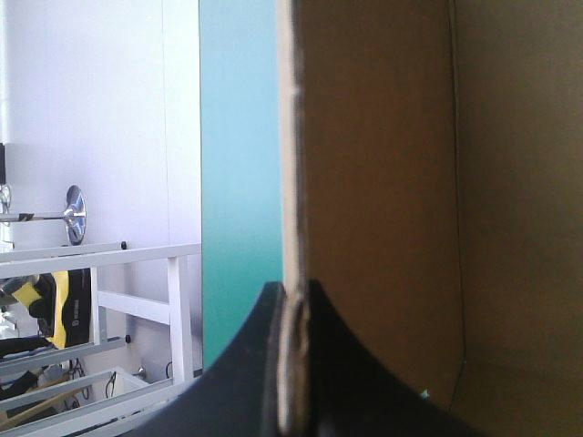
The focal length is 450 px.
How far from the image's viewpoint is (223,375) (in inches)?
2.94

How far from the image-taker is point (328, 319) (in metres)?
0.09

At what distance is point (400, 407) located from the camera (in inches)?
2.54

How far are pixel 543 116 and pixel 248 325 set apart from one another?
252 millimetres

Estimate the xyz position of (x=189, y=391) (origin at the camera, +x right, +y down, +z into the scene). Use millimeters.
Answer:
(-15, 30, 70)

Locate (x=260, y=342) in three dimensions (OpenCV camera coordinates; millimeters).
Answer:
(-5, 28, 85)

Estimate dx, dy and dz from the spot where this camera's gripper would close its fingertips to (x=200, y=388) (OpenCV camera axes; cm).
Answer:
(-1.5, -0.1, -4.9)

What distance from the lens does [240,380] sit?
0.239 feet

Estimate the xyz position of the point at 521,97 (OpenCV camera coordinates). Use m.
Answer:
(0.144, -0.061, 0.280)

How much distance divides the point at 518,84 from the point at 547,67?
0.02 m

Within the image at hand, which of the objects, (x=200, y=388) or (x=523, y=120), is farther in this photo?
(x=523, y=120)

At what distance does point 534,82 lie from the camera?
275mm

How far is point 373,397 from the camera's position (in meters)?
0.07

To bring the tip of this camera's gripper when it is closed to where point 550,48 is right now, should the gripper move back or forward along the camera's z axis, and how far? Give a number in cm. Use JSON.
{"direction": "forward", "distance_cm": 15.0}

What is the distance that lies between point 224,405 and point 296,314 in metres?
0.04

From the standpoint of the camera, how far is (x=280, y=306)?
0.328ft

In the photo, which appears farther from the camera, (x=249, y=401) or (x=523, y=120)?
(x=523, y=120)

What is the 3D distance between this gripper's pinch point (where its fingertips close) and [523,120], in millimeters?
228

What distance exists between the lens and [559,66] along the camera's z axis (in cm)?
26.6

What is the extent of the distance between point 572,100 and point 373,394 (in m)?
0.26

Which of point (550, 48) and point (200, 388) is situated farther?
point (550, 48)

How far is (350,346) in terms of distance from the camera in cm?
8.4

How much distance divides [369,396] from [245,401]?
0.060ft
